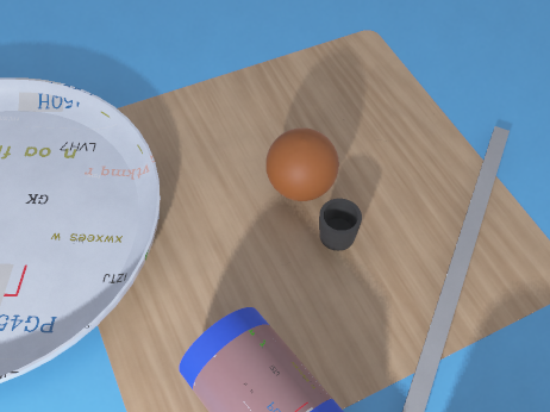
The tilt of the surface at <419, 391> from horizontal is 0 deg.
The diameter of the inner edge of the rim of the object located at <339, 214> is 1 inch.
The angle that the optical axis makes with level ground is 56 deg.
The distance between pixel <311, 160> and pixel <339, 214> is 2 inches.
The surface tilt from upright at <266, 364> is 76 deg.
